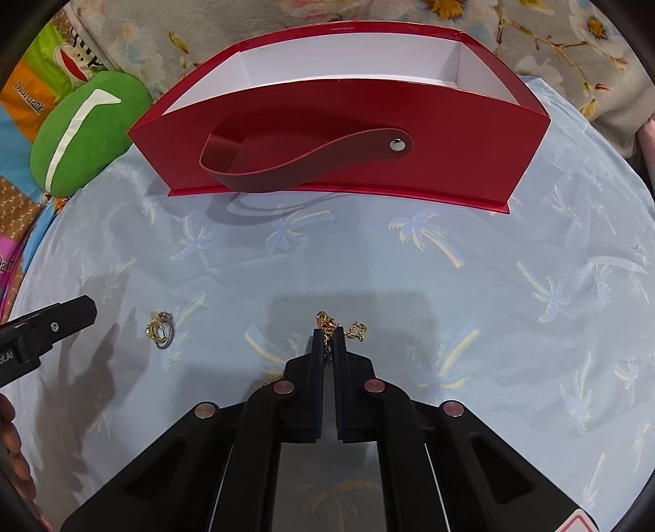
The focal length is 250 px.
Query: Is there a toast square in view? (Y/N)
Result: N
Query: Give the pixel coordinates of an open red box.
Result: column 450, row 139
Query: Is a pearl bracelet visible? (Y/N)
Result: N
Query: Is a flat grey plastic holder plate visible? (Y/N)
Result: N
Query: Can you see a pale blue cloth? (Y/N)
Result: Y
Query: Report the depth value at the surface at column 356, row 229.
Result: 16.7 centimetres
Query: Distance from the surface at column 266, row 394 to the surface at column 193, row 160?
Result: 19.9 centimetres
